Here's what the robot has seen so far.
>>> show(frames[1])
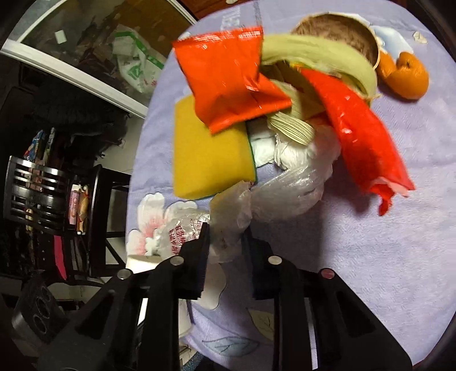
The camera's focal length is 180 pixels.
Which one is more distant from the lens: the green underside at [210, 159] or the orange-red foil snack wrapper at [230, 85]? the green underside
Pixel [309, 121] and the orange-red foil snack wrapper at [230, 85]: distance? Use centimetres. 5.7 centimeters
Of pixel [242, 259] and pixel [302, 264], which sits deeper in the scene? pixel [242, 259]
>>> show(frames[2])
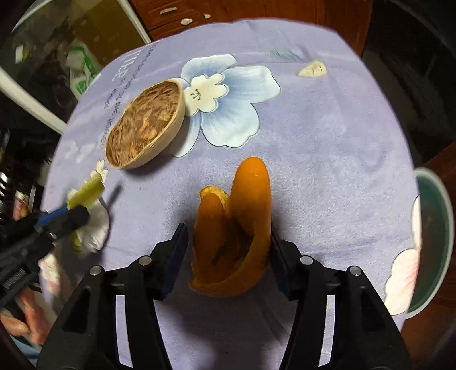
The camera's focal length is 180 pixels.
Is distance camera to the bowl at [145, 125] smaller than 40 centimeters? yes
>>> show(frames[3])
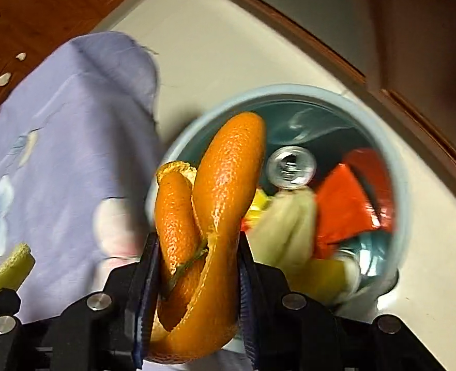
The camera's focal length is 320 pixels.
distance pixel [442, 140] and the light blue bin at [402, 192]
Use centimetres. 36.0 centimeters
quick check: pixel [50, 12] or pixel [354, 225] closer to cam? pixel [354, 225]
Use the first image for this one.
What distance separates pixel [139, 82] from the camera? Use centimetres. 86.9 centimeters
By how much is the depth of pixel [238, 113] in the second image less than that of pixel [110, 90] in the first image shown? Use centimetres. 27.6 centimeters
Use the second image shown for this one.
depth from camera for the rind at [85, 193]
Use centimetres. 11.2 centimeters
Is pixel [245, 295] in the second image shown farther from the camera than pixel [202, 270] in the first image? yes
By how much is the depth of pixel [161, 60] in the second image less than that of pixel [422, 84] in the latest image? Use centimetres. 18.0 centimeters
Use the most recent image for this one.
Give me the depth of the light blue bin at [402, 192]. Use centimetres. 20.8 centimeters
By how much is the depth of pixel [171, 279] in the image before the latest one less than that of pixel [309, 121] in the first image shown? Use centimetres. 2.8 centimeters
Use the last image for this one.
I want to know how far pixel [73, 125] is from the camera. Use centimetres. 31.5 centimeters
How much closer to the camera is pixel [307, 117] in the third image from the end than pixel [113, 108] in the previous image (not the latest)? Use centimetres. 10.9 centimeters
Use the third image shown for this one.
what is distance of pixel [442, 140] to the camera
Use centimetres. 45.8 centimeters
